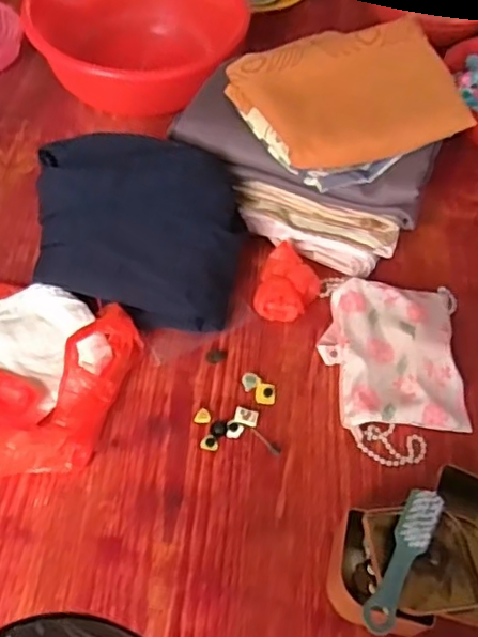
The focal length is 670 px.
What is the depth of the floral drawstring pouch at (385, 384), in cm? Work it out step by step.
Edge pixels: (391, 285), (392, 467)
Real size ≈ 22.3 cm
Apparent size = √((392 − 391)² + (467 − 285)²) = 182 px
Distance = focal length × real size ÷ apparent size = 670 × 22.3 ÷ 182 = 82.1 cm
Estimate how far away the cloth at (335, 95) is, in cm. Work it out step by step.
Edge pixels: (254, 125), (449, 69)
Real size ≈ 26.1 cm
Apparent size = √((449 − 254)² + (125 − 69)²) = 203 px
Distance = focal length × real size ÷ apparent size = 670 × 26.1 ÷ 203 = 86.1 cm
